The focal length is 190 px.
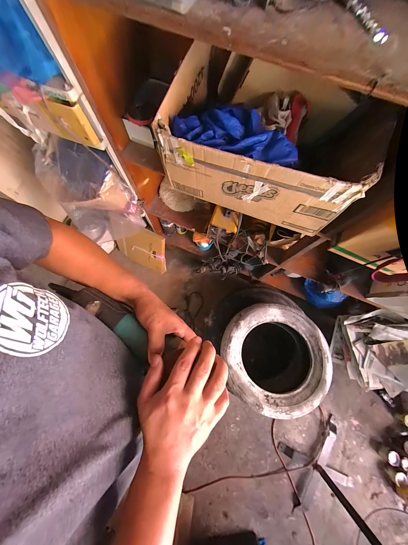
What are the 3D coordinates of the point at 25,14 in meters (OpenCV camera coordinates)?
(-0.334, -0.482, 0.348)

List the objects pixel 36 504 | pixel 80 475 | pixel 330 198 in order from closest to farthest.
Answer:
pixel 36 504 → pixel 80 475 → pixel 330 198

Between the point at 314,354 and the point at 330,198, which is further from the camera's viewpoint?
the point at 314,354

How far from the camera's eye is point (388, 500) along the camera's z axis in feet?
3.635

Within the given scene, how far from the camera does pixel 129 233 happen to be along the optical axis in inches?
42.34

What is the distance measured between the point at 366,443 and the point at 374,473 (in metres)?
0.167

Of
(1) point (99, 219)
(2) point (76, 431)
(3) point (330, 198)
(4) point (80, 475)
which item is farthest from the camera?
(1) point (99, 219)

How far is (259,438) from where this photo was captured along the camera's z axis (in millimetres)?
1228

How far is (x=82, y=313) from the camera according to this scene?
0.268 metres

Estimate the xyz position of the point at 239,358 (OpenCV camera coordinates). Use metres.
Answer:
(0.186, 0.450, 0.973)

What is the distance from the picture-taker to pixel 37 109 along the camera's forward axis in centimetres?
49.8

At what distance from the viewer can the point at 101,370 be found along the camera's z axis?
260 mm

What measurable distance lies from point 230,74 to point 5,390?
66.7 centimetres

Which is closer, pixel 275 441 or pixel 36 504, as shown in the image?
pixel 36 504

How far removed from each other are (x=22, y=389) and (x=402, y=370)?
1518 millimetres

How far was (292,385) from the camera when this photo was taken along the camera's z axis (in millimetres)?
996

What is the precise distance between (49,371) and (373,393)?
1842 mm

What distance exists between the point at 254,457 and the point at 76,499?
1.444m

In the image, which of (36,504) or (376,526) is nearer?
(36,504)

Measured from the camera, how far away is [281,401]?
2.922 feet

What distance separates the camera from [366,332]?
1013 mm

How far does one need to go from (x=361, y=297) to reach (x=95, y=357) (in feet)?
3.552

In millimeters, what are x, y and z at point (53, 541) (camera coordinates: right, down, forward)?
(-129, 231, 160)
